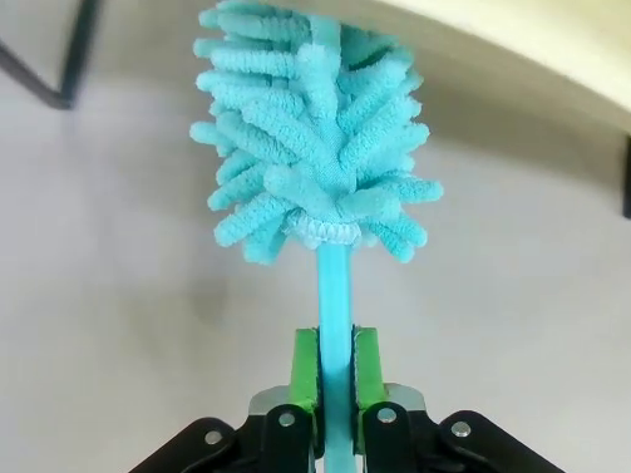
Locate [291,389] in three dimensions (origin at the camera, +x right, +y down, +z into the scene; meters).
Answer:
(-0.007, 0.043, 0.124)

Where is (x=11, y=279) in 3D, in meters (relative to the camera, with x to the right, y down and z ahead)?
(-0.159, 0.021, 0.201)

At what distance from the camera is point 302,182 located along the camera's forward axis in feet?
0.389

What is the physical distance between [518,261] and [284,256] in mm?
158

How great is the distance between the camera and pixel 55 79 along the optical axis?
19.8cm

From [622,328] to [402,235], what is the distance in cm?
31.4

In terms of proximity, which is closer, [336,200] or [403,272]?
[336,200]

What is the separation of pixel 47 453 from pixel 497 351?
0.960 feet

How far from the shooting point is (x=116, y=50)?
0.206m

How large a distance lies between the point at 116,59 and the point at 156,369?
6.41 inches

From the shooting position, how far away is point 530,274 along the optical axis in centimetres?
28.7

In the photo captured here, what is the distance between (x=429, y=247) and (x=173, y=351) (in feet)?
0.514

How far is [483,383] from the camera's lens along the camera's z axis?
28.4 cm

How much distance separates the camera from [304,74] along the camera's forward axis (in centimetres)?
11.3

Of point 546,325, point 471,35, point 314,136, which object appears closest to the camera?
point 471,35

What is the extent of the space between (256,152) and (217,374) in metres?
0.155

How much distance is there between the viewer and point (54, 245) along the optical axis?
20.6 cm

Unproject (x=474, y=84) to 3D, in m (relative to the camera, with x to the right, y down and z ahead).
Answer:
(0.100, -0.096, 0.264)

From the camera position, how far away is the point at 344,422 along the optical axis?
13.5cm

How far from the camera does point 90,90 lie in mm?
205

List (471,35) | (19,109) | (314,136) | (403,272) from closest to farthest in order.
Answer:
(471,35)
(314,136)
(19,109)
(403,272)

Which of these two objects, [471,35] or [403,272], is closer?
[471,35]
